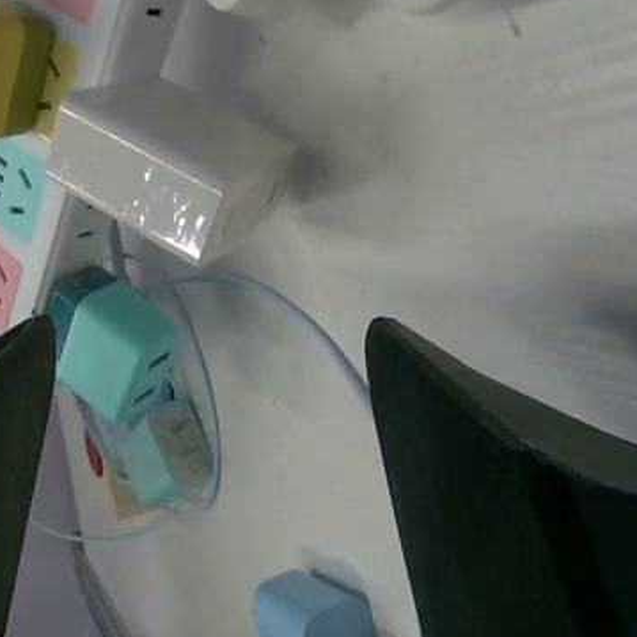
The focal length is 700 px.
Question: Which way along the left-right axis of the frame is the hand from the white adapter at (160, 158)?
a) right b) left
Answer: a

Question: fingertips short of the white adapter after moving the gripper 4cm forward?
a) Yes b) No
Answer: a

